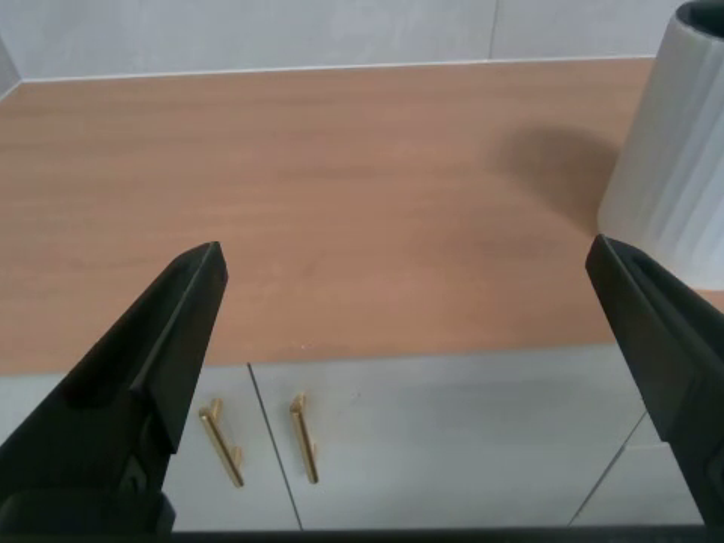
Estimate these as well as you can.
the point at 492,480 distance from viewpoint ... 63.7cm
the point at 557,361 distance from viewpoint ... 42.3cm
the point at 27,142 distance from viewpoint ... 65.5cm
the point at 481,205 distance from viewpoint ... 53.6cm
